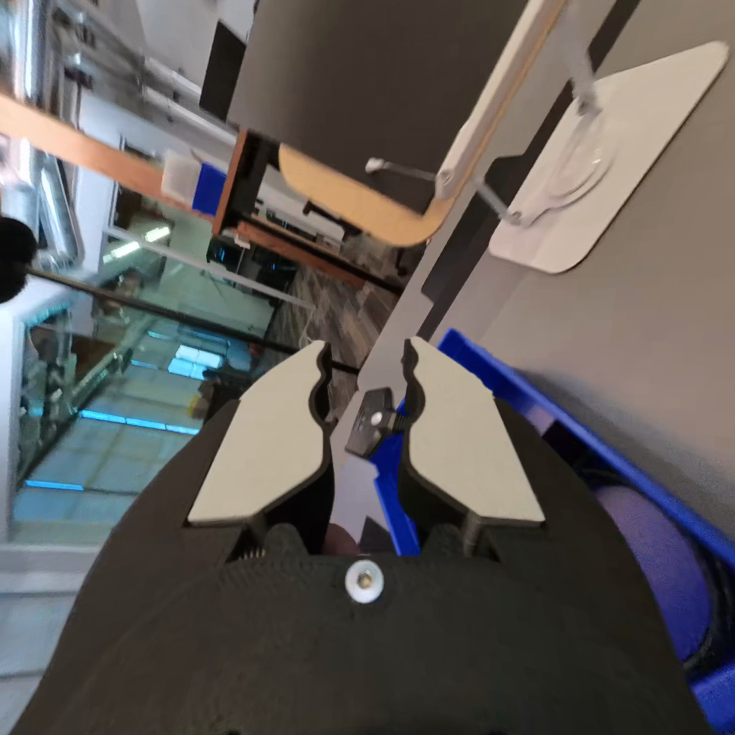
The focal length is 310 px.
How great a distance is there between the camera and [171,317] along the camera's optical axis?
1.589 metres

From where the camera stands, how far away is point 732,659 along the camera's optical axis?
179 mm

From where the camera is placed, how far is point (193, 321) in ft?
5.322

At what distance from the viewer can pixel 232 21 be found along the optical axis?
316.2cm

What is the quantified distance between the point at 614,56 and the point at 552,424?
471 mm

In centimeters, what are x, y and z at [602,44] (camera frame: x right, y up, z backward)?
(30.2, 41.4, -39.6)

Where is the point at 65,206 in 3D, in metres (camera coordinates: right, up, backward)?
(-2.722, 1.448, -2.781)

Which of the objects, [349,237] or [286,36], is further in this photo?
[349,237]

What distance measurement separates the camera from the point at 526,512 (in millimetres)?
63

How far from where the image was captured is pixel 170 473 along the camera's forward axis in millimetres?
71

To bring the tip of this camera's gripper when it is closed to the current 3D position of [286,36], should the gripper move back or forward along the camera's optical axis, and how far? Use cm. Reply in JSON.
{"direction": "forward", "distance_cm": 22.5}

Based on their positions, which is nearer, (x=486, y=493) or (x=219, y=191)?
(x=486, y=493)

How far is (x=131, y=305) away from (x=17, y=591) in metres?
4.223

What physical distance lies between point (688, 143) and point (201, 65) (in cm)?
471.1

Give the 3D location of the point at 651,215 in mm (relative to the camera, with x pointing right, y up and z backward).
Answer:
(268, 144, -291)

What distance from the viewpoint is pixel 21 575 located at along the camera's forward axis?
345.9 cm

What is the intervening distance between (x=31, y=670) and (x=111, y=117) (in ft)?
17.733

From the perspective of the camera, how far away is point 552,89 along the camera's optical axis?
17.86 inches

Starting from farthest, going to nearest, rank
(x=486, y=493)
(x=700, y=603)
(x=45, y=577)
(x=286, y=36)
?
(x=45, y=577) → (x=286, y=36) → (x=700, y=603) → (x=486, y=493)

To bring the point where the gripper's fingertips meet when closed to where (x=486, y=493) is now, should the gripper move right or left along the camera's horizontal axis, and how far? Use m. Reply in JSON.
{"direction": "right", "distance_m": 0.025}

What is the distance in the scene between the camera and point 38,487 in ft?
13.635

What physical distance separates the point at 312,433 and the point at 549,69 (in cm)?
68.2

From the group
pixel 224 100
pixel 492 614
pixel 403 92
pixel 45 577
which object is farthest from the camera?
pixel 45 577

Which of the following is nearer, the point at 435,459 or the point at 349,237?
the point at 435,459

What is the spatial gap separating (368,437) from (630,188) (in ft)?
1.239

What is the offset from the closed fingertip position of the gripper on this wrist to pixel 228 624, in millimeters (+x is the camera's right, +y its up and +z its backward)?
(-20, -47, 99)

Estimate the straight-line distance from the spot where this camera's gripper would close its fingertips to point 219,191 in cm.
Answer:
165.2
